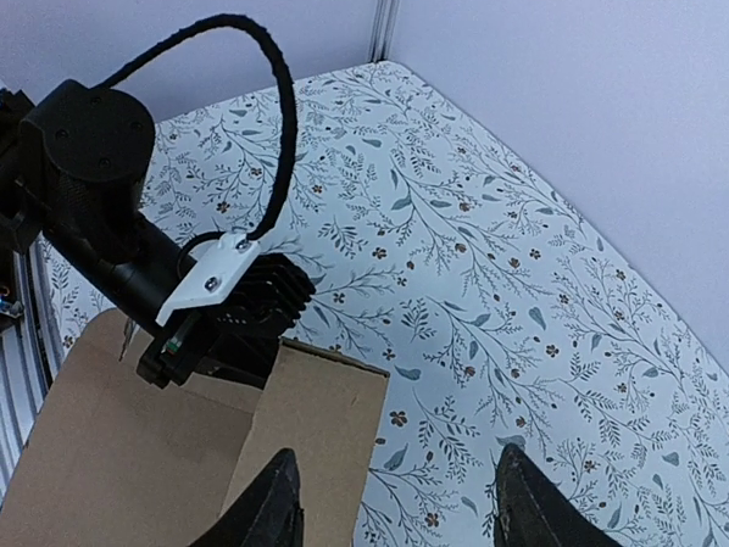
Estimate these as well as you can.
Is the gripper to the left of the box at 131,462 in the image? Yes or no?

no

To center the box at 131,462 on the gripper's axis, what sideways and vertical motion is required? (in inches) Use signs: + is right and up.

-9.3, -8.1

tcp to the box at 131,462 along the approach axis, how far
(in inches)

4.9

